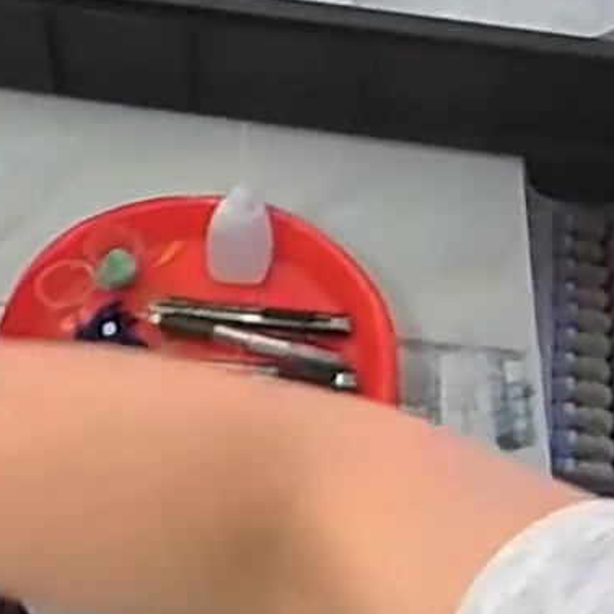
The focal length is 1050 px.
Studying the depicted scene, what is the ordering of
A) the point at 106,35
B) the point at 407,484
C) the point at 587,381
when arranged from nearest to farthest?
1. the point at 407,484
2. the point at 106,35
3. the point at 587,381

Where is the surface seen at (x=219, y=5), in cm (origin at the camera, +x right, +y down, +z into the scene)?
(-6.5, -22.2, 75.8)

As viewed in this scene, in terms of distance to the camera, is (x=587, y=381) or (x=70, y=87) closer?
(x=70, y=87)

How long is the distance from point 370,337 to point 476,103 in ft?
0.768

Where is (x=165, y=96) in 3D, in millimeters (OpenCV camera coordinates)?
(-109, -162, 799)

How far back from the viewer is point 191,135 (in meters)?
0.799

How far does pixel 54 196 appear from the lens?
771 mm

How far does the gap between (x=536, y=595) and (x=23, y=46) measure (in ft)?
2.191

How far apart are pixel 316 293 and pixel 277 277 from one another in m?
0.033

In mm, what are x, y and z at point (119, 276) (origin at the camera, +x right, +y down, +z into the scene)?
(-127, -22, 718)

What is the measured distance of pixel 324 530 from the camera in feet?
0.867

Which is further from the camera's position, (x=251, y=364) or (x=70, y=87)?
(x=70, y=87)

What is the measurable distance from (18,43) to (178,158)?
147mm

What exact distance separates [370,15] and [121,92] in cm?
20.2

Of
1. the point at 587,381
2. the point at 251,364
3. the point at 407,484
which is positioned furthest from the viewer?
the point at 587,381

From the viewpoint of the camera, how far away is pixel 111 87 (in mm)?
801

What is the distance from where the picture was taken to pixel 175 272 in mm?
723

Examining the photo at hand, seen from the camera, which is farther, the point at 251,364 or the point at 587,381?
the point at 587,381

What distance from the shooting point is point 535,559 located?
0.226 metres

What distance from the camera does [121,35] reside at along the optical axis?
2.510 ft

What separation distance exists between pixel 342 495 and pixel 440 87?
23.36 inches

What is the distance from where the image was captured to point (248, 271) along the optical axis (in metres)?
0.726

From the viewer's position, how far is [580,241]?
42.51 inches
